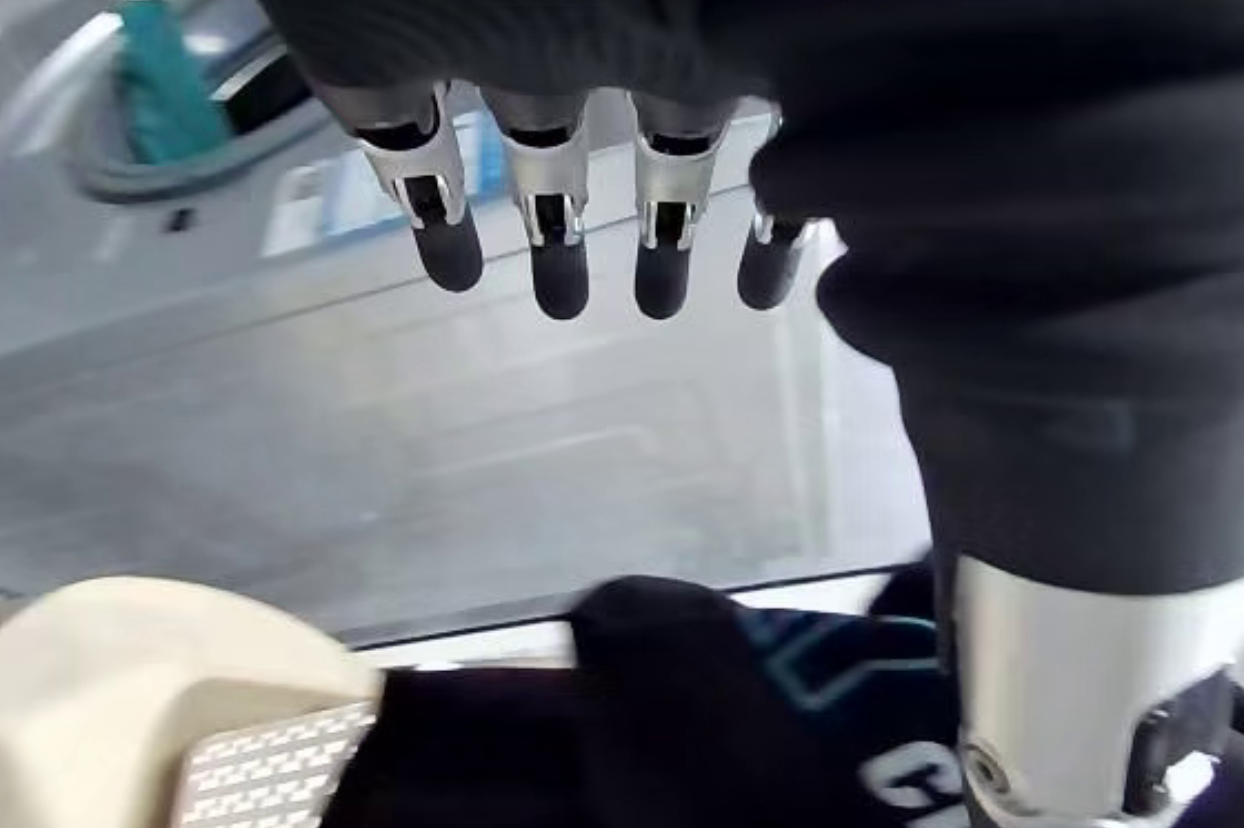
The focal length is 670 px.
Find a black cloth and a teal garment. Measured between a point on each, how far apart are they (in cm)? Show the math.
Black cloth: at (734, 758), depth ≈ 13.3 cm
Teal garment: at (176, 123), depth ≈ 52.6 cm
Difference in the image plane ≈ 50.3 cm
Depth difference = 52.6 − 13.3 = 39.3 cm
Straight-line distance = √(difference in the image plane² + depth difference²) = √(50.3² + 39.3²) = 63.8 cm
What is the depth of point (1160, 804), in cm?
8.3
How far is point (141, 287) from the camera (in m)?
0.355
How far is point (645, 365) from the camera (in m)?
0.417
